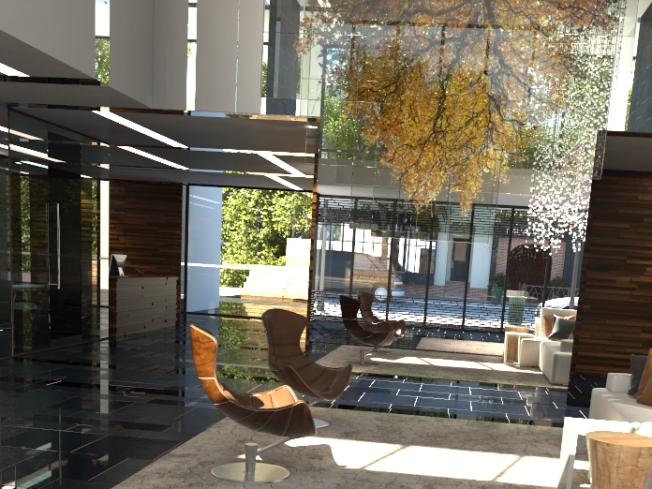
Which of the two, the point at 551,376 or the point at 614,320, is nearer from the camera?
the point at 551,376

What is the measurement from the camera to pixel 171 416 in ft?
21.7

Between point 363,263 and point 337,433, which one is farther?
point 363,263

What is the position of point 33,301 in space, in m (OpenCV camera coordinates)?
(-3.58, 0.71, 10.17)

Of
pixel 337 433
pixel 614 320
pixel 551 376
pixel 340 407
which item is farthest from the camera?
pixel 614 320

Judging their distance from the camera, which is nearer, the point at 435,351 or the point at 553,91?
the point at 553,91

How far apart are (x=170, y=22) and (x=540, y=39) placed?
384 cm

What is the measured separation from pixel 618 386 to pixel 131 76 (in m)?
5.53

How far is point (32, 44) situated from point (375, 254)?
12.2ft

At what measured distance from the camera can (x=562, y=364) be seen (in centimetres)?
835

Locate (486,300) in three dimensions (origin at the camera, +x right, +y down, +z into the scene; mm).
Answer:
(1687, 576, 8503)

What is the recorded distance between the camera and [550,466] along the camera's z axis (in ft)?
18.0

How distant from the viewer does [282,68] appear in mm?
7980

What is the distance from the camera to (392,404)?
7.83m

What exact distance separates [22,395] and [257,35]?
434 cm

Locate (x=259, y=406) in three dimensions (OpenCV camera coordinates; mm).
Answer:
(-434, 1024, 5119)

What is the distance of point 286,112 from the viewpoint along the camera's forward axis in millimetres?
8910

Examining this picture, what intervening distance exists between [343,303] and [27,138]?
432 cm

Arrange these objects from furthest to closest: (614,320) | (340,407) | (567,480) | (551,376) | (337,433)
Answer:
(614,320)
(551,376)
(340,407)
(337,433)
(567,480)

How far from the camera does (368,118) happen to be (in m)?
7.83

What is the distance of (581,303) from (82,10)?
7170mm

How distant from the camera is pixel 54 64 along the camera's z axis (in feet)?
24.0

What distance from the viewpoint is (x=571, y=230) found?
8.38m
